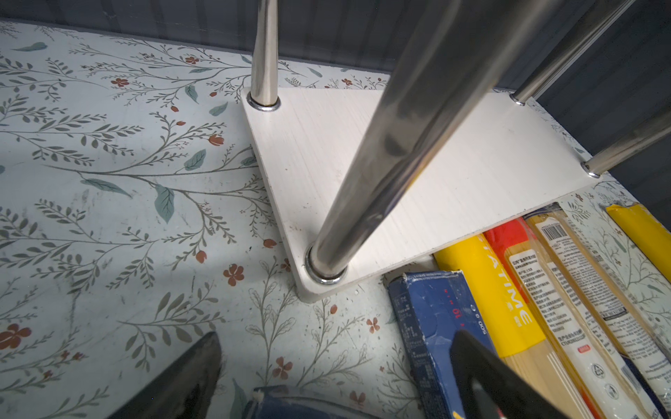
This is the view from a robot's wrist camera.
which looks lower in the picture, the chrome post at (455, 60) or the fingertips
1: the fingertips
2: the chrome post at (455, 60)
1
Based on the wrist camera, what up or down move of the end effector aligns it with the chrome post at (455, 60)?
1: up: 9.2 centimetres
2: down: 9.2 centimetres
1
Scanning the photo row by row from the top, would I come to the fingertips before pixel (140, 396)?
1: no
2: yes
2
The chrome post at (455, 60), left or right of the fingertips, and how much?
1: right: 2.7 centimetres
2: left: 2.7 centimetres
1
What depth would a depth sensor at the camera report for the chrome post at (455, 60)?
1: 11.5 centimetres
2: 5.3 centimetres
2
